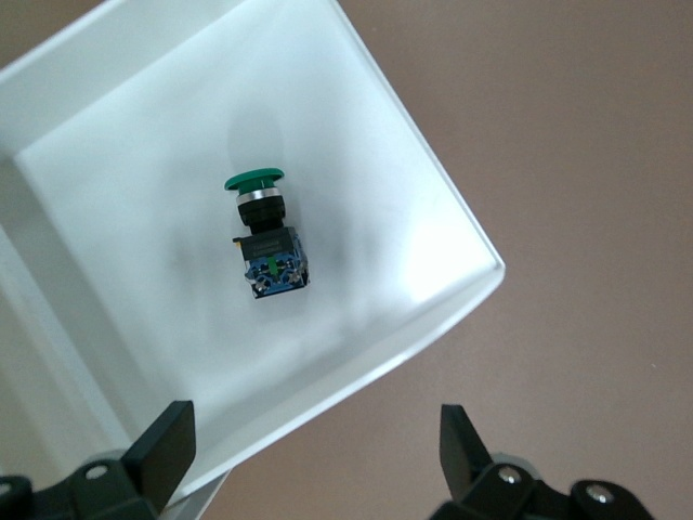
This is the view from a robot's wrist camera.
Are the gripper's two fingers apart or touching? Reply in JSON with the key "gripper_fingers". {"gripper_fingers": "apart"}
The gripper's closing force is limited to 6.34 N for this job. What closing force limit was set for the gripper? 6.34 N
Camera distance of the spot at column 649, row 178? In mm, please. 332 mm.
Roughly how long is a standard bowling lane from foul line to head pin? About 18.3 metres (60 feet)
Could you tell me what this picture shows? A green push-button switch with a black and blue body lies in a white plastic bin on a brown surface, with two black gripper fingers at the bottom edge.
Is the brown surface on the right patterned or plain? It looks plain, with no obvious pattern.
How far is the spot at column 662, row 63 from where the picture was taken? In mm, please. 328 mm.
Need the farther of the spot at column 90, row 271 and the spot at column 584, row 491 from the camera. The spot at column 90, row 271.
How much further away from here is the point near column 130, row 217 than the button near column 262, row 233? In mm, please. 41 mm.
